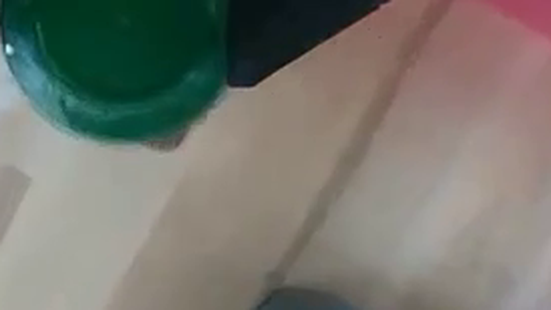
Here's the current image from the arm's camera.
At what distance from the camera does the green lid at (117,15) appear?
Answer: ~10.8 cm
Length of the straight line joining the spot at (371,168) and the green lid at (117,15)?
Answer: ~14.3 cm
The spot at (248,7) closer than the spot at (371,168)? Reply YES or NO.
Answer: YES
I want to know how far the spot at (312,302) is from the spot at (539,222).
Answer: ~9.0 cm
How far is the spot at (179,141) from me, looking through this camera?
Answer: ~22.2 cm
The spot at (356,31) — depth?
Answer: ~22.9 cm
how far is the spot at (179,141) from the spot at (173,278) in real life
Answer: ~4.8 cm
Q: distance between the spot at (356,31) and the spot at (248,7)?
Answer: ~14.2 cm
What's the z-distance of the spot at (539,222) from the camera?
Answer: ~24.9 cm
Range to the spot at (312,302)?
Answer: ~21.1 cm
